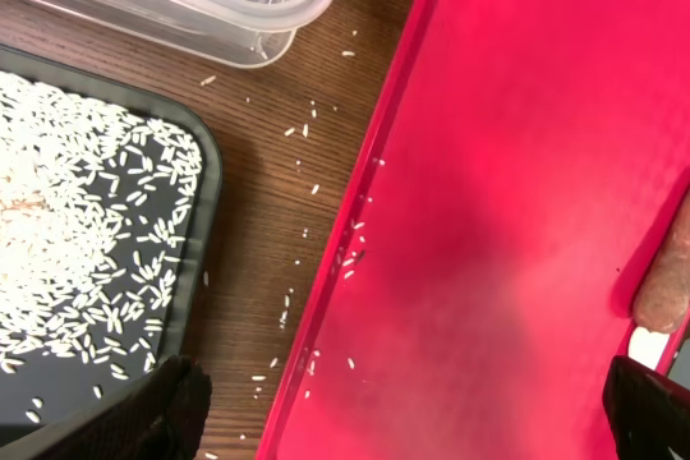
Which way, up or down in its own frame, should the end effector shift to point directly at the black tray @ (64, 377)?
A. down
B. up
A. down

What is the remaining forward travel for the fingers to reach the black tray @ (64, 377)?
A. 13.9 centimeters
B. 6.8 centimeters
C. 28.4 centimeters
B. 6.8 centimeters

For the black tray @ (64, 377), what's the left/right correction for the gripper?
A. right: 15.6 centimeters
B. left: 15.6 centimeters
B. left: 15.6 centimeters

